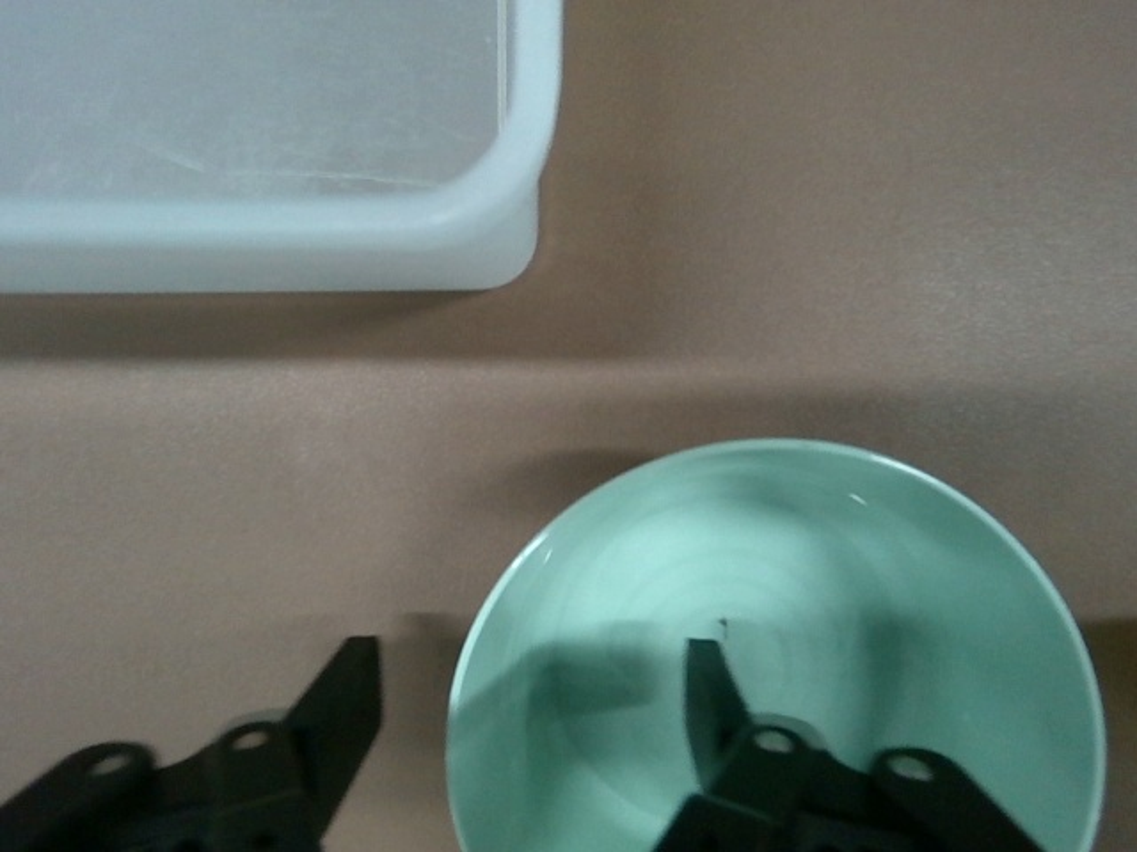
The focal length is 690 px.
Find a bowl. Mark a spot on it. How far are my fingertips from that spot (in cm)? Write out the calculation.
Where the fingertips would meet: at (530, 693), depth ~ 16.4 cm
Bowl: at (835, 588), depth ~ 16.7 cm
Ahead = object depth - fingertip depth = 16.7 - 16.4 = 0.3 cm
Right of the fingertips ~ 7.4 cm
Down from the fingertips ~ -2.5 cm
Straight-line distance = sqrt(ahead**2 + right**2 + down**2) = sqrt(0.3**2 + 7.4**2 + (-2.5)**2) = 7.8 cm
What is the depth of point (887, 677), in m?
0.164
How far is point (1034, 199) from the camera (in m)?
0.162
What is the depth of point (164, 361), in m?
0.165
